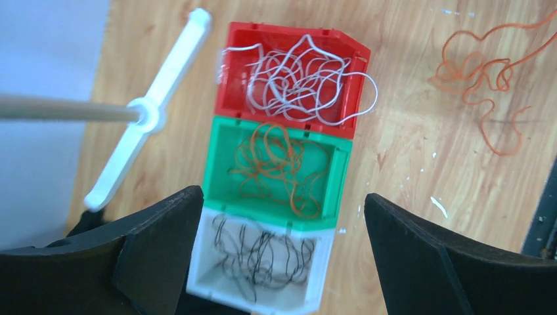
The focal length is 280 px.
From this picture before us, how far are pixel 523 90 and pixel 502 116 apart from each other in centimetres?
4.0

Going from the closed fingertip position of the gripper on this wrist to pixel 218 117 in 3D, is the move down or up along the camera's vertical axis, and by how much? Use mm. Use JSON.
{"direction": "up", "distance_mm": 73}

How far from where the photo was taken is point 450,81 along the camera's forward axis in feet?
1.234

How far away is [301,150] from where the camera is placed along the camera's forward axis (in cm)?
41.0

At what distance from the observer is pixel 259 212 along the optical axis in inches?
14.04

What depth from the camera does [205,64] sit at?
17.65 inches

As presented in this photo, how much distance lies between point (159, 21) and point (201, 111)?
0.167 m

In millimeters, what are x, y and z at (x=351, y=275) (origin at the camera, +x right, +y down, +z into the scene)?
(99, 169, 416)

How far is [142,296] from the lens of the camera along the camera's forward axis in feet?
0.292

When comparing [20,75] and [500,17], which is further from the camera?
[20,75]

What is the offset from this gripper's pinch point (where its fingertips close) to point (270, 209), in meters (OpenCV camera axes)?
(-0.017, 0.047, 0.229)

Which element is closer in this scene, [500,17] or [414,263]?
[414,263]

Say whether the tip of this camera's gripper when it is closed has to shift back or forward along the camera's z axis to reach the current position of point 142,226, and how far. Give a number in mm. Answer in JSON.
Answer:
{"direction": "back", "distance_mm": 59}

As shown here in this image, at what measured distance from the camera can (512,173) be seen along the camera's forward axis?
0.366m

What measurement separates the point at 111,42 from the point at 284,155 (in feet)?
1.180

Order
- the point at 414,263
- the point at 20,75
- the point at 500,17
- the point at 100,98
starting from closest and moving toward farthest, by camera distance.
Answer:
1. the point at 414,263
2. the point at 500,17
3. the point at 20,75
4. the point at 100,98

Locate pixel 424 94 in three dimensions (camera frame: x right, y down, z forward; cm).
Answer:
(19.2, -8.9, 38.4)

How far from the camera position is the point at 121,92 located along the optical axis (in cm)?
48.2

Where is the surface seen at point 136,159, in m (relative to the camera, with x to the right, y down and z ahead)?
(-0.252, -0.002, 0.482)

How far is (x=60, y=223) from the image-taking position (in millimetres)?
507

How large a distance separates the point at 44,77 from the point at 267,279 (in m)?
0.446

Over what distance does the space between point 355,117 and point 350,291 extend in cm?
25.5

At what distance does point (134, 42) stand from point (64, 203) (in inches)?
12.32

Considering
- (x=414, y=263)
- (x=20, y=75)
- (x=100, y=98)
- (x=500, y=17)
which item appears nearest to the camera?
(x=414, y=263)

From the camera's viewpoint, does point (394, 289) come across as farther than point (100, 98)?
No

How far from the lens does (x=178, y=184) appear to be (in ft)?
1.535

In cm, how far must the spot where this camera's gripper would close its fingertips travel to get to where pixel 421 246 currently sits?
7.7
